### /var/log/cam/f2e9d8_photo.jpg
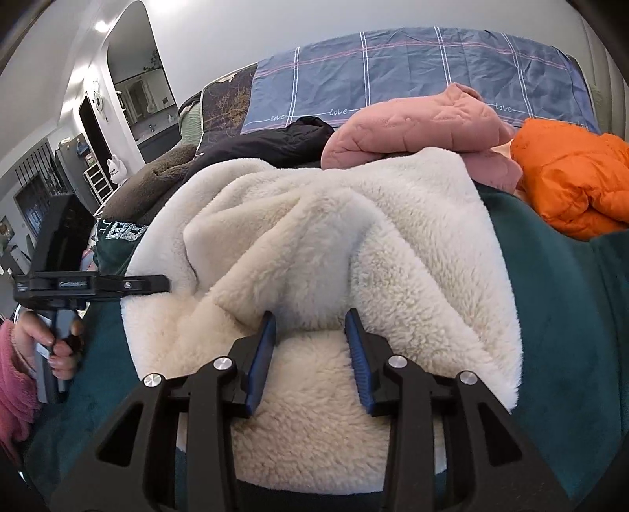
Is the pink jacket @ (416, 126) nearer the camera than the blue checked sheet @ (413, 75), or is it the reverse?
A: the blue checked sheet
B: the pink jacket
B: the pink jacket
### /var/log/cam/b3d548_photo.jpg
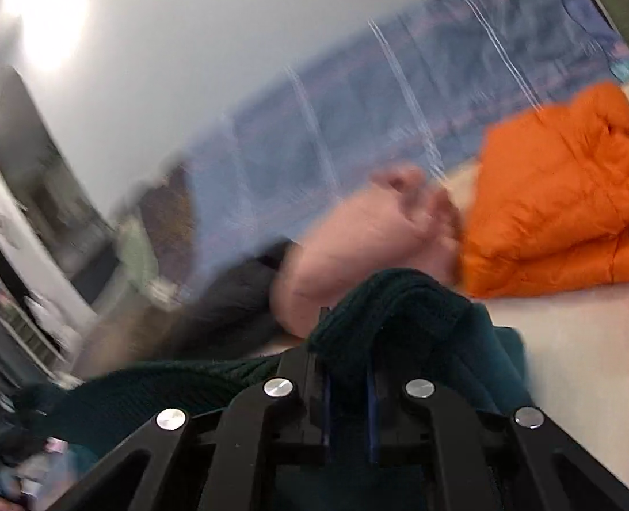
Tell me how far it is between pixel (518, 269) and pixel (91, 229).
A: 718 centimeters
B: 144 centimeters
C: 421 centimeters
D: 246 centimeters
C: 421 centimeters
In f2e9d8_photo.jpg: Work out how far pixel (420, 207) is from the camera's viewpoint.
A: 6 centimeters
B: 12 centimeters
B: 12 centimeters
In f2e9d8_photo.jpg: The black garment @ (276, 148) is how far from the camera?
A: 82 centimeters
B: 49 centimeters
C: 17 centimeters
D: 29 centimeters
D: 29 centimeters
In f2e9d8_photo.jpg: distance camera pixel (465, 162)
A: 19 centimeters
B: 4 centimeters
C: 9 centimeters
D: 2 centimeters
A: 19 centimeters
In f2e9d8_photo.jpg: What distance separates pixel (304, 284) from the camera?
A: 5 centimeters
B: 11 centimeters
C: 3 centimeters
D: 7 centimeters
B: 11 centimeters
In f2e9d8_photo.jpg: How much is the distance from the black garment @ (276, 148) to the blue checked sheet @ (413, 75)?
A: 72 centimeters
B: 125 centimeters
A: 72 centimeters
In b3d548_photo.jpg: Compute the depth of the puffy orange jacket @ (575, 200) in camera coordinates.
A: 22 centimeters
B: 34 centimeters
A: 22 centimeters
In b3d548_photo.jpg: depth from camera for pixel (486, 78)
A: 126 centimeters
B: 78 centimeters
B: 78 centimeters
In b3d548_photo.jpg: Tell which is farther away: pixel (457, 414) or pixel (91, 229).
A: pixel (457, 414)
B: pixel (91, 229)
B: pixel (91, 229)
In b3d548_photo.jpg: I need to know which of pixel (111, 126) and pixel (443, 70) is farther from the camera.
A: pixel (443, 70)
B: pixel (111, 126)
B: pixel (111, 126)
